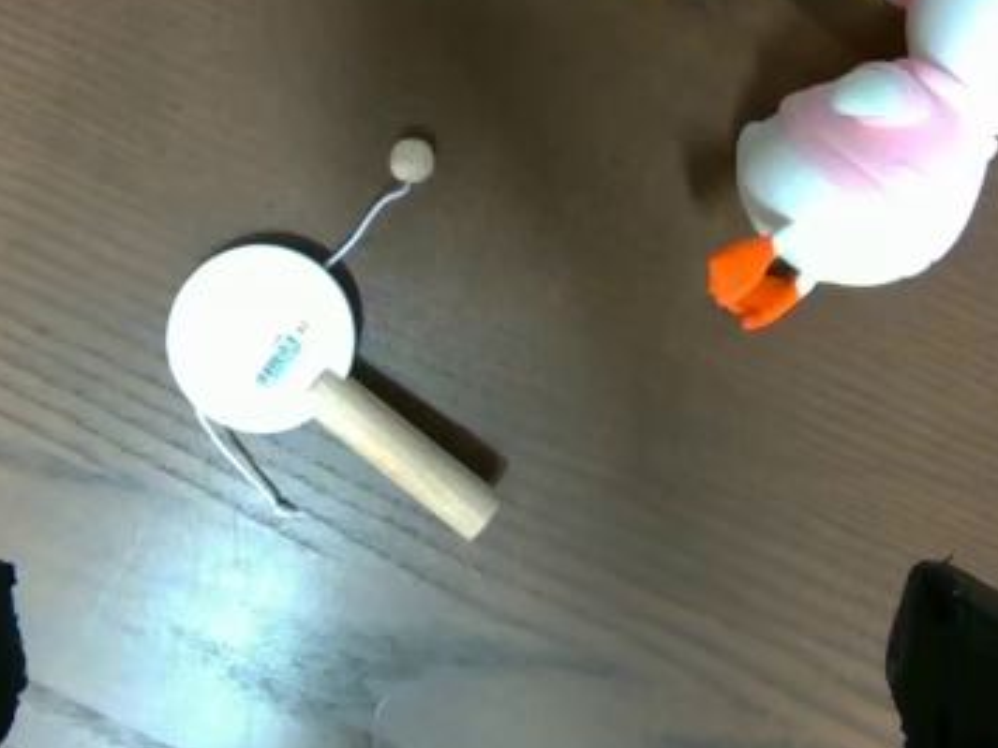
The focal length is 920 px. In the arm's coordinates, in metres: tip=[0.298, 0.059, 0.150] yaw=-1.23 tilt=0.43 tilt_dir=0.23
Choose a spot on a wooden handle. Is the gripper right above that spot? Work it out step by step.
Wooden handle: pixel (364, 423)
Where the gripper would land: (407, 391)
Error right in the image: about -0.012 m
Error up in the image: about -0.006 m
Image right, in the arm's axes = (cos(yaw), sin(yaw)) = (cos(-1.23), sin(-1.23)) = (0.334, -0.942)
Image up, in the arm's axes = (-sin(yaw), cos(yaw)) = (0.942, 0.334)
Move = error right * image right + error up * image up = -0.012 * (0.334, -0.942) + (-0.006) * (0.942, 0.334) = (-0.010, 0.009) m
Target = tip + move = (0.298, 0.059) + (-0.010, 0.009) = (0.288, 0.068) m
Length of the move = sqrt((-0.010)^2 + 0.009^2) = 0.013 m
Lined up (within 0.02 m)? 0.013 < 0.02, so yes
